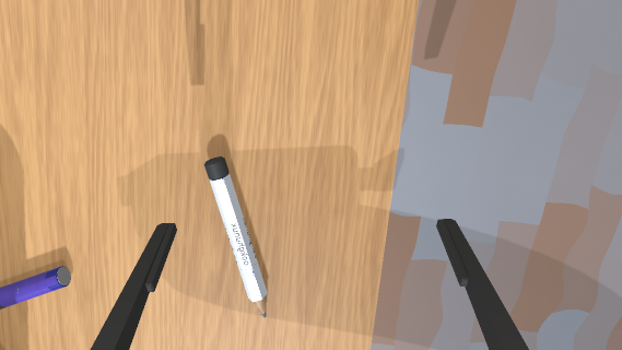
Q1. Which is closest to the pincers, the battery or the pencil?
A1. The answer is the pencil.

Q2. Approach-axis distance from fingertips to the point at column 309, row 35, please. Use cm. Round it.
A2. Roughly 7 cm.

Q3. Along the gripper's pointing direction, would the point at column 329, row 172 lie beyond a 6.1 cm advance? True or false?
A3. False

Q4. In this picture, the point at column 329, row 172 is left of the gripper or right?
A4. Pretty sure it's right.

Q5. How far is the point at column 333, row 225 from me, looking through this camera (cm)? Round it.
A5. Somewhere near 20 cm.

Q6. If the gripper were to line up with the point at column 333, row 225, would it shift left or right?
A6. Hmm, right.

